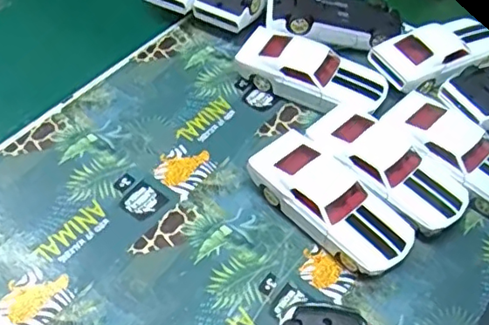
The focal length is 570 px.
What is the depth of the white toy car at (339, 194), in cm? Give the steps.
Opposite edges: (262, 148), (399, 263)
Real span ≈ 13.0 cm
Span in the image = √((399 − 262)² + (263 − 148)²) = 179 px
Depth = focal length × real span ÷ span in the image = 570 × 13.0 ÷ 179 = 41.4 cm
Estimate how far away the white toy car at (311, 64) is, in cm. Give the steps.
Opposite edges: (241, 47), (385, 100)
Real span ≈ 13.1 cm
Span in the image = √((385 − 241)² + (100 − 47)²) = 153 px
Depth = focal length × real span ÷ span in the image = 570 × 13.1 ÷ 153 = 48.8 cm
